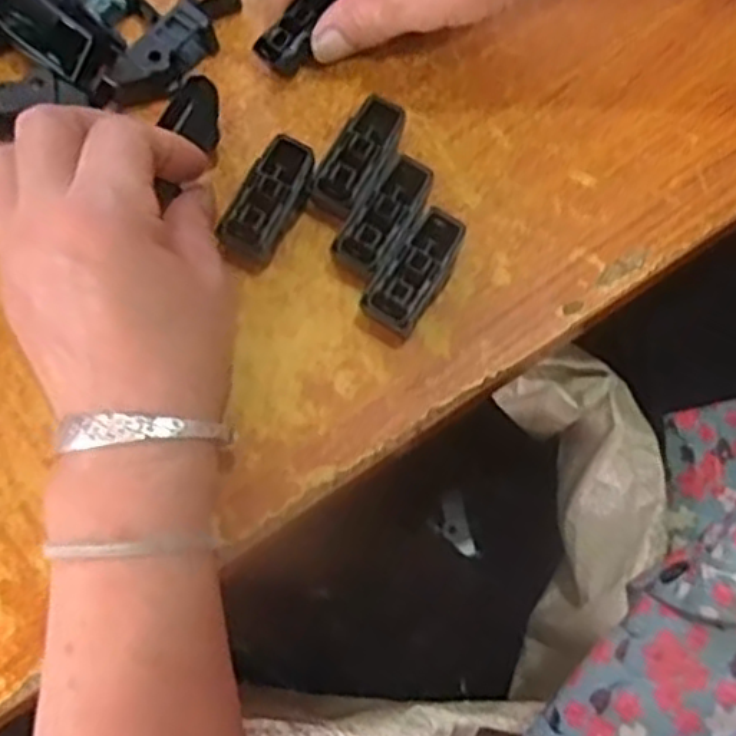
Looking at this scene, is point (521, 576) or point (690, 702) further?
point (521, 576)

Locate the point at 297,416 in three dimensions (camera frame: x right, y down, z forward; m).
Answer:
(-0.027, 0.019, 0.356)

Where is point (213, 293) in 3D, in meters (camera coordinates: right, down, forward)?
(-0.055, -0.027, 0.322)

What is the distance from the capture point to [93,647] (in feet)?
0.914

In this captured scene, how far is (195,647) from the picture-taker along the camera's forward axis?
28.9 cm

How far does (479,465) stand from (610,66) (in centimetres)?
28.7

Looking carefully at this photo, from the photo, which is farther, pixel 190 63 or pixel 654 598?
pixel 190 63

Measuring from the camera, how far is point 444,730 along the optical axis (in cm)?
39.3

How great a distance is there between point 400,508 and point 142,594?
13.57 inches

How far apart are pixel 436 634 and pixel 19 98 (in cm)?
41.2

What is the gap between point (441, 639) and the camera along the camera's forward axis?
599 mm

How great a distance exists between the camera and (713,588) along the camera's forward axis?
32.1 cm

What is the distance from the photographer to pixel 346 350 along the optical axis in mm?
362

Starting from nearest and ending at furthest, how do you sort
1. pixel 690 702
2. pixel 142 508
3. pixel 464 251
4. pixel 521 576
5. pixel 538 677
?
pixel 142 508
pixel 690 702
pixel 464 251
pixel 538 677
pixel 521 576

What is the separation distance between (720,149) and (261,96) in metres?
0.199

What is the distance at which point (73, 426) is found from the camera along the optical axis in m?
0.307

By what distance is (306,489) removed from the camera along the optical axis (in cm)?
34.9

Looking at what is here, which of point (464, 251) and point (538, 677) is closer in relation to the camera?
point (464, 251)

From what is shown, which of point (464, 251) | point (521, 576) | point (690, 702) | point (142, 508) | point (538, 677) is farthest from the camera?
point (521, 576)

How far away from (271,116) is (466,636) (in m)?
0.367

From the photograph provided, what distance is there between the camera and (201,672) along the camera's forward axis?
0.288m

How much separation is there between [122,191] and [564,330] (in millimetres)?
177

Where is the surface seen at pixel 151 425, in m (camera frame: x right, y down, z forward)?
(-0.071, 0.019, 0.302)
